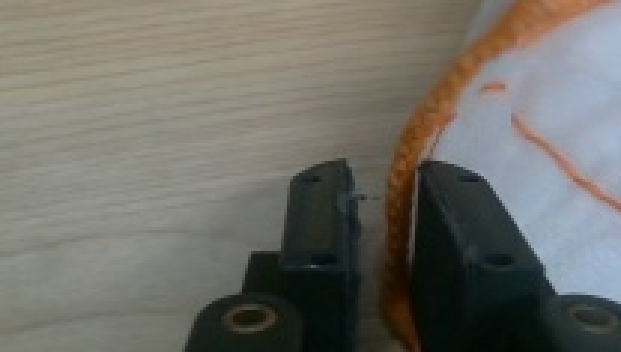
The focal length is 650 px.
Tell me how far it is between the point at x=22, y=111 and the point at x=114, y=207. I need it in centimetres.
2.7 cm

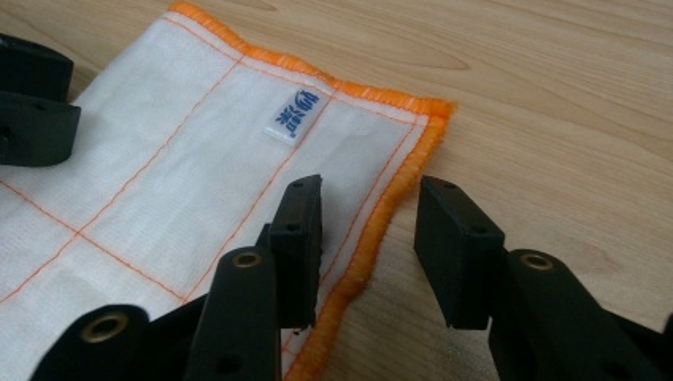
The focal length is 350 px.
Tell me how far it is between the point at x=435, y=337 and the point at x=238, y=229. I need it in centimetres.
7.0 cm

